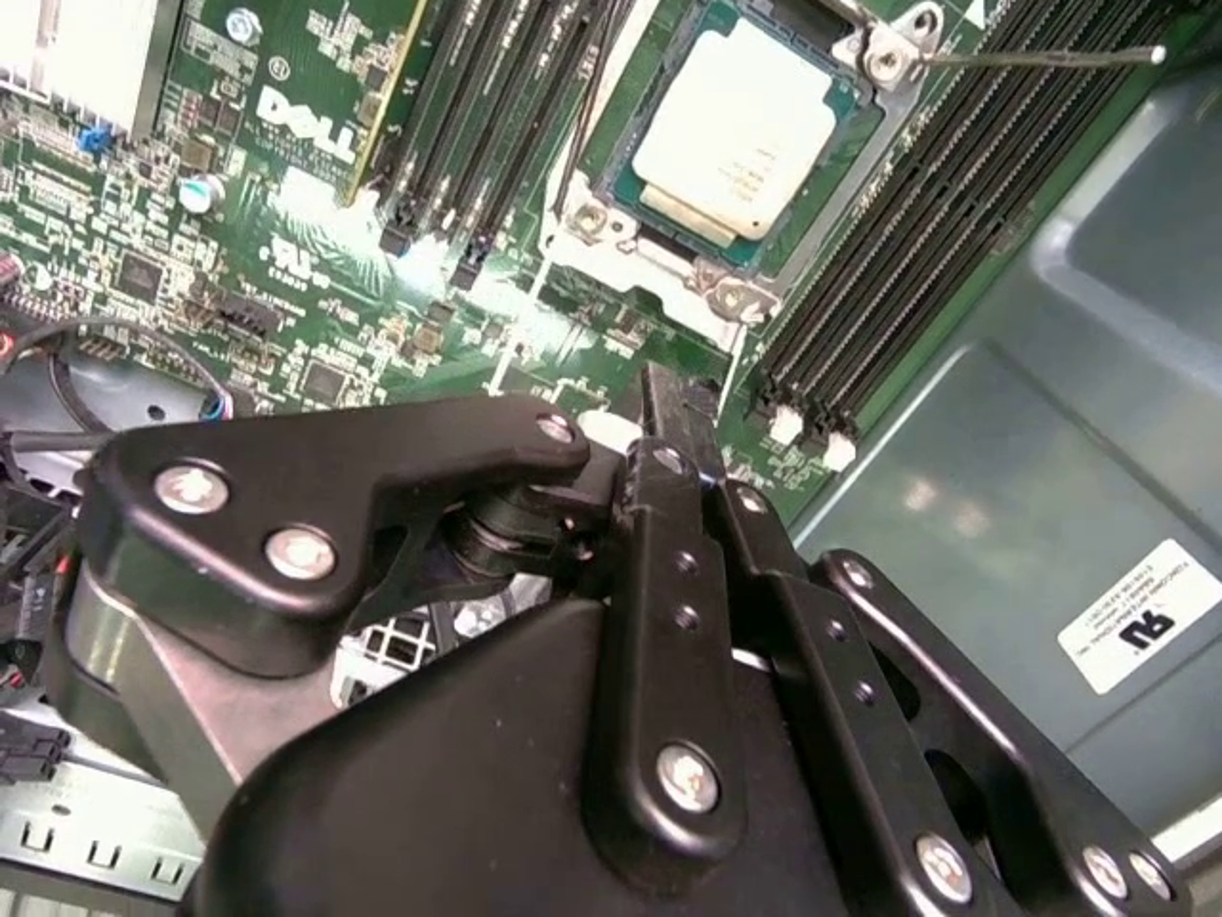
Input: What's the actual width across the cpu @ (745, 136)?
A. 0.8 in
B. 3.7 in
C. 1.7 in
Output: C
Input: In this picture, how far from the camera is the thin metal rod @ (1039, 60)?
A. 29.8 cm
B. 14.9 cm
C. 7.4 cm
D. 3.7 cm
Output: B
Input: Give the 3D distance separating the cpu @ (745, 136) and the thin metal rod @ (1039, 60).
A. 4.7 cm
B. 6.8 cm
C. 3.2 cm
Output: B
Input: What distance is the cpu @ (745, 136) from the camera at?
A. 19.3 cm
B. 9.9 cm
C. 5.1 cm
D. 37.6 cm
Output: A
